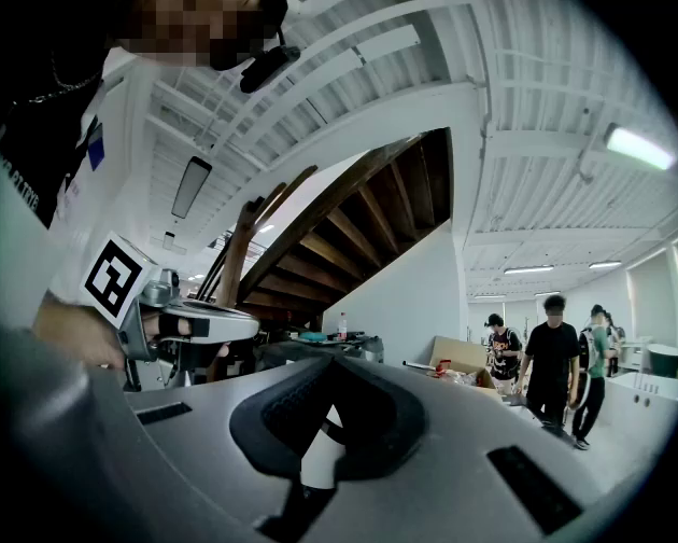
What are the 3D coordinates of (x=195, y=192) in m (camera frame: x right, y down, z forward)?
(-1.355, -0.761, 1.154)

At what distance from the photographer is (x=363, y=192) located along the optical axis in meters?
1.075

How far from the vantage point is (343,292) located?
2071mm

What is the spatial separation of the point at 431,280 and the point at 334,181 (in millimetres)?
1502

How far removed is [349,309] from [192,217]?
2.878 meters

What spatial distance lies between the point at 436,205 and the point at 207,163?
2260 mm

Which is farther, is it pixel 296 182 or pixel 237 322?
pixel 296 182

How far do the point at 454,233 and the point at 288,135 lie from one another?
6.855 ft

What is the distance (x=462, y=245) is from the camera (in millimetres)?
2040

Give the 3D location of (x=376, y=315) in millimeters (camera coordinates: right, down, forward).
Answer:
(459, 538, 1946)

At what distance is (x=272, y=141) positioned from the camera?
110.7cm

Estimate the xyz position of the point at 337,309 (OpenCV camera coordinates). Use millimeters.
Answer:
(-22, 524, 2190)

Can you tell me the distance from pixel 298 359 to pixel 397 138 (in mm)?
1438

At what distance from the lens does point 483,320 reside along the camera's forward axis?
15.807 ft

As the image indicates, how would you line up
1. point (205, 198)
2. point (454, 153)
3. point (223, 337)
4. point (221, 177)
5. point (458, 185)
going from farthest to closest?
point (205, 198), point (221, 177), point (458, 185), point (454, 153), point (223, 337)

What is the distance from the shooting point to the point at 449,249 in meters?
1.751

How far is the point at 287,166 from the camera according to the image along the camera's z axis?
1124 millimetres

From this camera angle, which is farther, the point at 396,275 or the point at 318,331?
the point at 318,331

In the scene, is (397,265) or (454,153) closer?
(454,153)

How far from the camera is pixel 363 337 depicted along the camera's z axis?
1549 millimetres

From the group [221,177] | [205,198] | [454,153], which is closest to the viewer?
[454,153]

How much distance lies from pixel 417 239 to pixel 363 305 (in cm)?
105.5

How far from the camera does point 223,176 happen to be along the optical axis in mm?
1384
